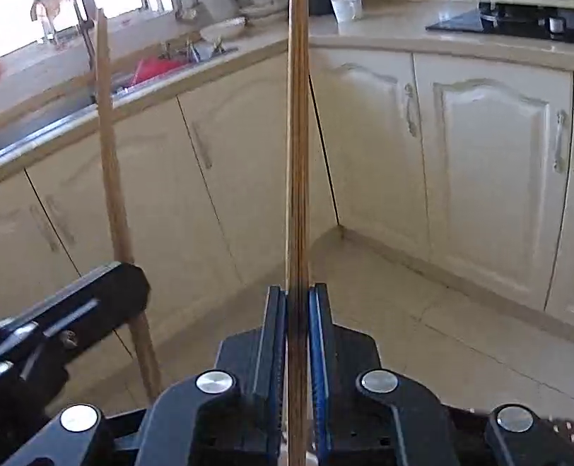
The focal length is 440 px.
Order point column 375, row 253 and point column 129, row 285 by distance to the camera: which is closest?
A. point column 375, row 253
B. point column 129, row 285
B
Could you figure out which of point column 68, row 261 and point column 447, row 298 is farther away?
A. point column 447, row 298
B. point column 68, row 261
A
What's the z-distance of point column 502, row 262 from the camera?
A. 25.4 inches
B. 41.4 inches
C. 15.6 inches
B
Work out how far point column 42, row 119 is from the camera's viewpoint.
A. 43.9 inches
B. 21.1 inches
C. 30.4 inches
A
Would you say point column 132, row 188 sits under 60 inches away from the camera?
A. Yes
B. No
A
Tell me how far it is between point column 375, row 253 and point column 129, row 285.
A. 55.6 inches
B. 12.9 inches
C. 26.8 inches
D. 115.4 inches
A
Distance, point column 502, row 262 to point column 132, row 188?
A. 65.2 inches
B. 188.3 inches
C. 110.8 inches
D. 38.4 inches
D
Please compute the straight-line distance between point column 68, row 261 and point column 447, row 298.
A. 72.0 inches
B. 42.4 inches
B
